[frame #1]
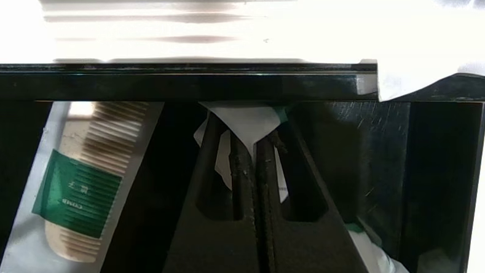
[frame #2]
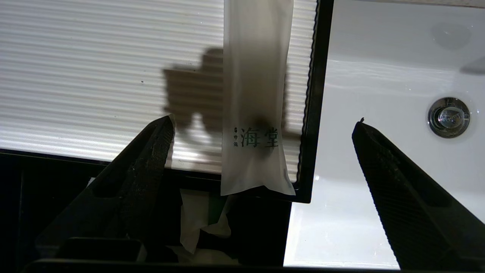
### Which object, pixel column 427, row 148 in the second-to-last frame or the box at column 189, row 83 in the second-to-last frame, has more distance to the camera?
Pixel column 427, row 148 in the second-to-last frame.

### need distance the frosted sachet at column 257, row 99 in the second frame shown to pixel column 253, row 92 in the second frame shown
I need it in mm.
4 mm.

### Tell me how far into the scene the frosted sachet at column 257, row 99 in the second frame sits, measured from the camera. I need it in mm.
125 mm.

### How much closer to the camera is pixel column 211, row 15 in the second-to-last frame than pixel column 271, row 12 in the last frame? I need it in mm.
27 mm.

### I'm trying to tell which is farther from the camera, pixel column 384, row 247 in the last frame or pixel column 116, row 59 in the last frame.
Pixel column 384, row 247 in the last frame.

